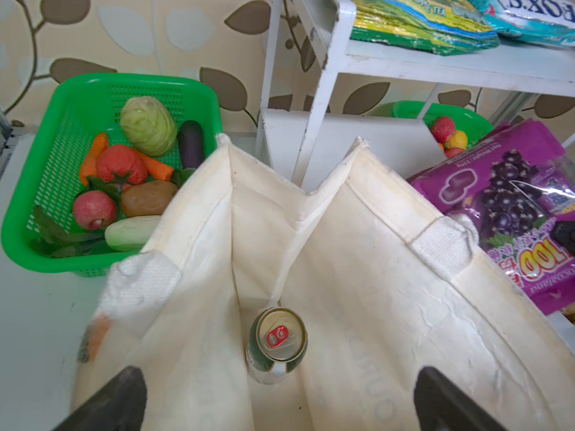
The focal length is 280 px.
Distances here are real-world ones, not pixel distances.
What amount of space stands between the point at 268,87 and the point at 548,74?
0.305 meters

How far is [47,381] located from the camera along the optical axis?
316 mm

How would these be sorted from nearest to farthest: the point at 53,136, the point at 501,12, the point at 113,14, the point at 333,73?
the point at 333,73
the point at 501,12
the point at 53,136
the point at 113,14

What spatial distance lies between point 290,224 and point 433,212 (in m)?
0.105

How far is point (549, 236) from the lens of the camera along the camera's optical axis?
10.47 inches

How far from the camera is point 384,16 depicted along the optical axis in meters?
0.195

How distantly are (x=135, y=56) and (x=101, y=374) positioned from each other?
542 mm

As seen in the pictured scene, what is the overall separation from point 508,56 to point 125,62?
563 mm

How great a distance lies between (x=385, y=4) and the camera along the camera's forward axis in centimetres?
19.3

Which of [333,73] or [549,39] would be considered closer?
[333,73]

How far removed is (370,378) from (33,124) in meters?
0.733

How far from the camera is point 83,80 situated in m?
0.486

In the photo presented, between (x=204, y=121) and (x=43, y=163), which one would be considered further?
(x=204, y=121)

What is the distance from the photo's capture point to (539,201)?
10.59 inches

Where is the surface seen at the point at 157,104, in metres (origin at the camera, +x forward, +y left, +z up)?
(0.482, 0.225, 0.178)

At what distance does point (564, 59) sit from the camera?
273mm

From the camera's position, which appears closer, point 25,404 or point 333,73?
point 333,73

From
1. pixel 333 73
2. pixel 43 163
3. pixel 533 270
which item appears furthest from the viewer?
pixel 43 163

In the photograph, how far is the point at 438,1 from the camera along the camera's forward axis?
210mm

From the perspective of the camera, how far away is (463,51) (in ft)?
0.718

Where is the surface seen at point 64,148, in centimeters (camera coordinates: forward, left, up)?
(43.1, 35.1, 9.8)

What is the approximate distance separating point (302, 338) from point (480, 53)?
29.2 centimetres

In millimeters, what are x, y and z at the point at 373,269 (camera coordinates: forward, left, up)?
(242, -75, -44)
